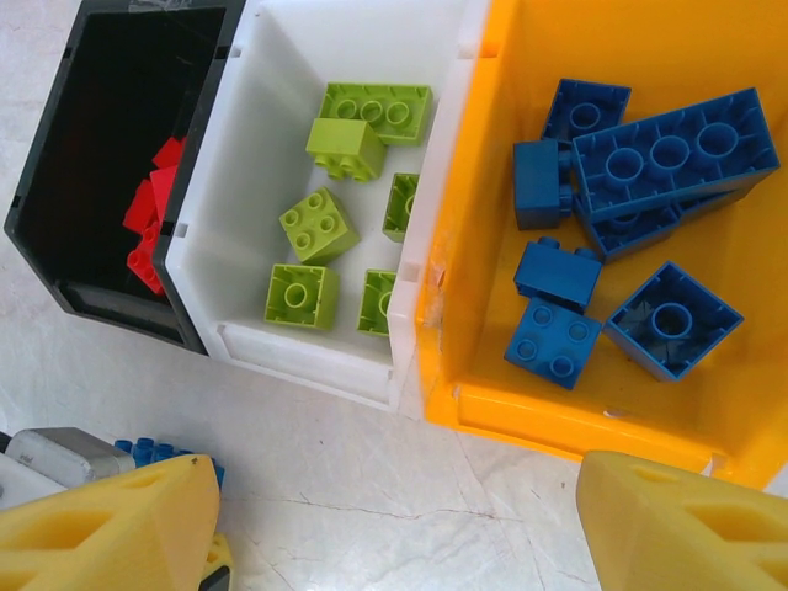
To point directly at the orange-yellow container @ (682, 52), which way does the arm need to shift in the wrist camera view, upward or downward? -> up
Horizontal alignment with the black container @ (140, 68) requires moving which way, left or right? -> left
Is the white container @ (293, 46) left or right of the gripper, and by how much? -> 51 mm left
What distance lies between the blue lego @ (671, 320) and the tips of the gripper? -> about 141 mm
